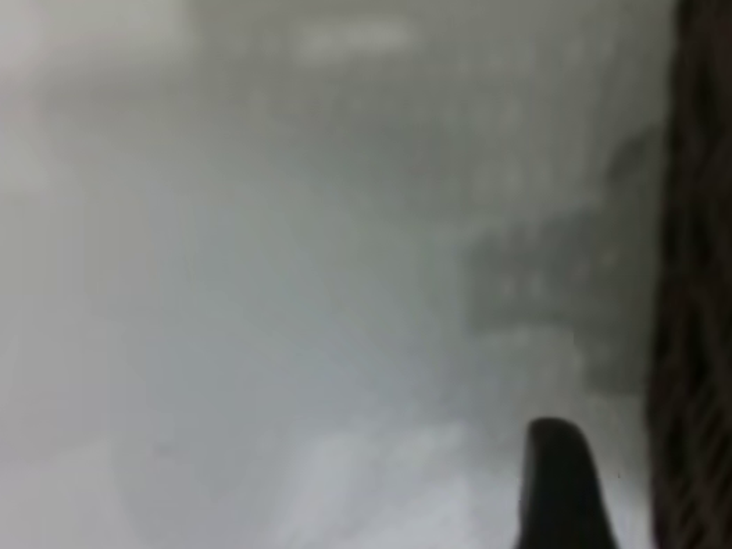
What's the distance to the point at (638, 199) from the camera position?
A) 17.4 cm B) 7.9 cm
A
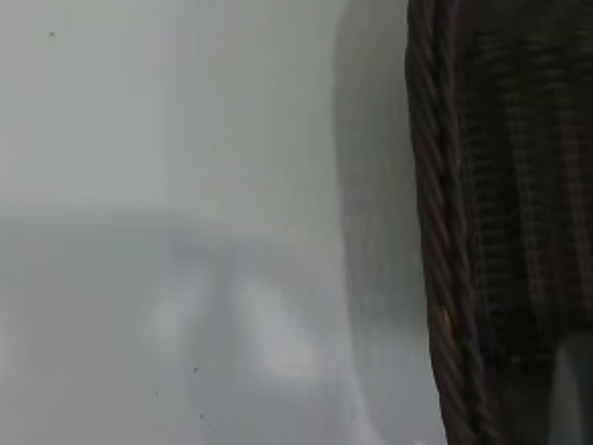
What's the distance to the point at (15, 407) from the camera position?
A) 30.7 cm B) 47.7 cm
B
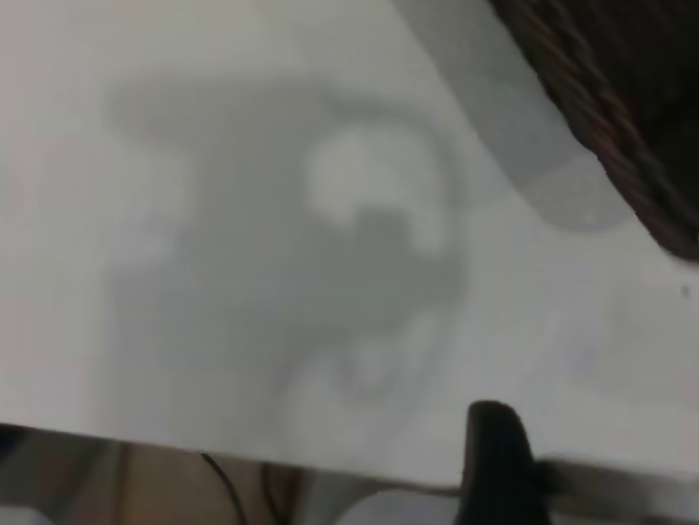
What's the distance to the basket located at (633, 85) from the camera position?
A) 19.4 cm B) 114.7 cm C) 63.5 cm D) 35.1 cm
D
